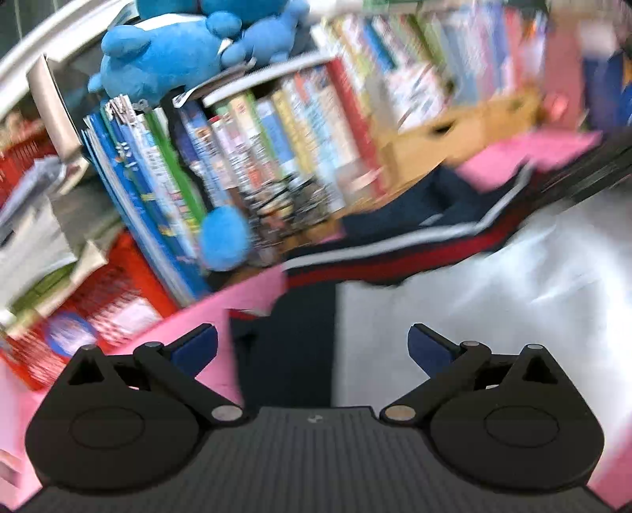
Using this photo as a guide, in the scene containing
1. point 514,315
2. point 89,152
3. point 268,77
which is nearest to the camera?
point 514,315

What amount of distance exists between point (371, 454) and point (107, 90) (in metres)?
0.455

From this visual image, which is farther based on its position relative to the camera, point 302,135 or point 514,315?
point 302,135

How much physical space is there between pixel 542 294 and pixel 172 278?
0.412 m

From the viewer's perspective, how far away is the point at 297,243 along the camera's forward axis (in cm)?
42.4

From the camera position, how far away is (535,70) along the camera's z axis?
0.437 meters

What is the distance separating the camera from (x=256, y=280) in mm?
373

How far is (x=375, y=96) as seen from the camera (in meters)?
0.407

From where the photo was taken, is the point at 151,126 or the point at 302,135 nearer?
the point at 151,126

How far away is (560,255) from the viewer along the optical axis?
200mm

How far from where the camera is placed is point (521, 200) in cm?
26.3

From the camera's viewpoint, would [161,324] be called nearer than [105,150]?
No

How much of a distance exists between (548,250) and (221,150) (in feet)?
1.295

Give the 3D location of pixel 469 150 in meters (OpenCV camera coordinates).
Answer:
(0.282, -0.194, 0.466)

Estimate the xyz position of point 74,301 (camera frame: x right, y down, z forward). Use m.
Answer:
(-0.329, 0.062, 0.300)

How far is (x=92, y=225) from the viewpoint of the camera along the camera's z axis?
26.6cm

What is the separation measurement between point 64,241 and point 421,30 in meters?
0.643

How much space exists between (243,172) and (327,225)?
5.76 inches

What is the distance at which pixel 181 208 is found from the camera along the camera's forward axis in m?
0.348

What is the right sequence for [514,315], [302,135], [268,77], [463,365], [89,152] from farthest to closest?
[302,135], [268,77], [89,152], [514,315], [463,365]

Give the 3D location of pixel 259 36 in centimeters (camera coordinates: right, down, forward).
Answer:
(-7.8, -30.5, 32.2)

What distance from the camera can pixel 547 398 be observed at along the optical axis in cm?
5.0

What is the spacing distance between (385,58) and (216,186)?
0.358m
